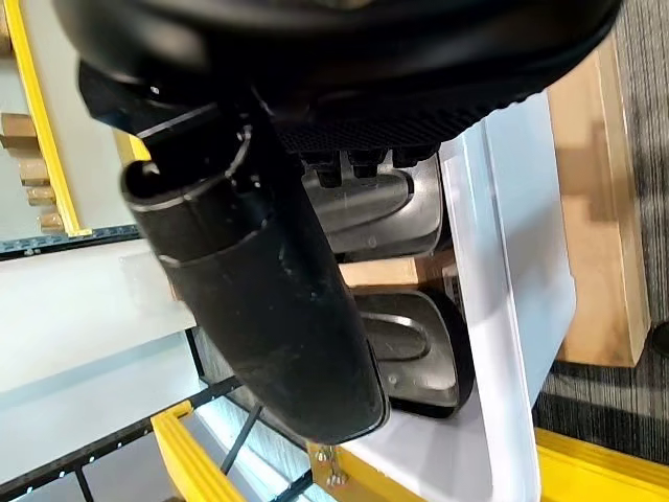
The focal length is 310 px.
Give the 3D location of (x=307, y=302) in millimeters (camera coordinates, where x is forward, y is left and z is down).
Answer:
(75, 6, 10)

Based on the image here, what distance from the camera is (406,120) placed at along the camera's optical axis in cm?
6.5

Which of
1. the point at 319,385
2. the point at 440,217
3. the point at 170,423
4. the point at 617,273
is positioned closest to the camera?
the point at 319,385

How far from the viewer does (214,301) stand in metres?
0.068

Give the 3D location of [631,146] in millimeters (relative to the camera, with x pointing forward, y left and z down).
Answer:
(509, -487, -185)

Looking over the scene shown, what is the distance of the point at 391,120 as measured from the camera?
0.065m

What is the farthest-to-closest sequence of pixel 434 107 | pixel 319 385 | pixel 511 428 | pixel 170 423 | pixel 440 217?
pixel 170 423, pixel 440 217, pixel 511 428, pixel 319 385, pixel 434 107

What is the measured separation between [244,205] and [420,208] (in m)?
0.285

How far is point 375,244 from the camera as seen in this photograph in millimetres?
367

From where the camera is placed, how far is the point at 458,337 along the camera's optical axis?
1.096 feet

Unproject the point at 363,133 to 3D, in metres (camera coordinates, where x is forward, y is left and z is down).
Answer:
(0.071, -0.007, -0.029)

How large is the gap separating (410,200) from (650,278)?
19.81 inches

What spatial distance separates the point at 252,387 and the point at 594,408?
0.809 meters

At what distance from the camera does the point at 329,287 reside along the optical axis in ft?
0.262

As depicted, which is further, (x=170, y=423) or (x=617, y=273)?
(x=170, y=423)

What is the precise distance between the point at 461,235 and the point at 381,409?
138 millimetres

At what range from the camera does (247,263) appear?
0.064m

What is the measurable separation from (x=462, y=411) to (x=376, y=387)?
293mm

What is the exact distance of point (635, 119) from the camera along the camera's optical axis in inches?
19.63

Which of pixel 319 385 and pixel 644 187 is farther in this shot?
pixel 644 187

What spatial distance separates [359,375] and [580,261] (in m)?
0.482

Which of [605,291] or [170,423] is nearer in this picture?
[605,291]

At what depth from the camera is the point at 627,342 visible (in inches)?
16.81
